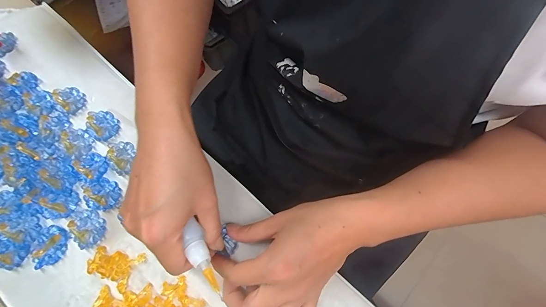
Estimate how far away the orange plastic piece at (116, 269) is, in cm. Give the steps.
Edges: (88, 260), (127, 283)
Physical size: about 4.1 cm
Apparent size = sqrt((127 - 88)^2 + (283 - 260)^2) = 45 px
Focal length: about 270 px
Depth = focal length * physical size / apparent size = 270 * 4.1 / 45 = 24.6 cm
